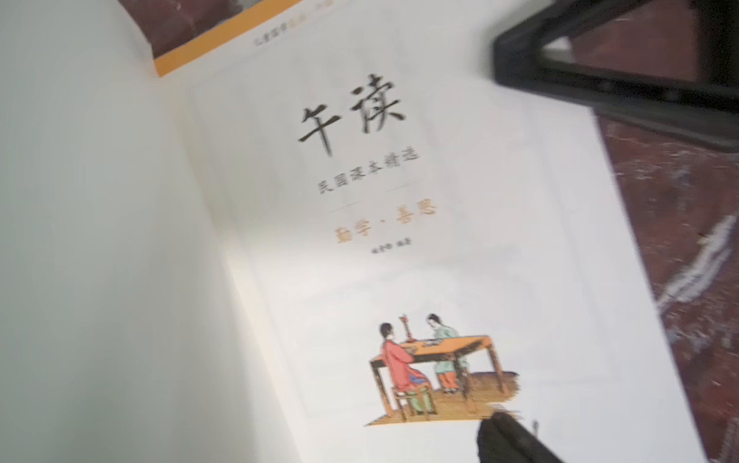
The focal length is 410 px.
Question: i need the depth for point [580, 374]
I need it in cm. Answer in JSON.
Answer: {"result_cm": 19.5}

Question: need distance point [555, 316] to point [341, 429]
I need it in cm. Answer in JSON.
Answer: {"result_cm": 10.4}

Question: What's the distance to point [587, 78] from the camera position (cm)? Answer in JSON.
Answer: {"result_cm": 13.8}

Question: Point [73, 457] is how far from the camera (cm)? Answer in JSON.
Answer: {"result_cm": 7.7}

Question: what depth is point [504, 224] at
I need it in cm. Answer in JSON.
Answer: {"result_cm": 17.4}

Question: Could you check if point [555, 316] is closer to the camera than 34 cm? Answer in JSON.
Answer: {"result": true}

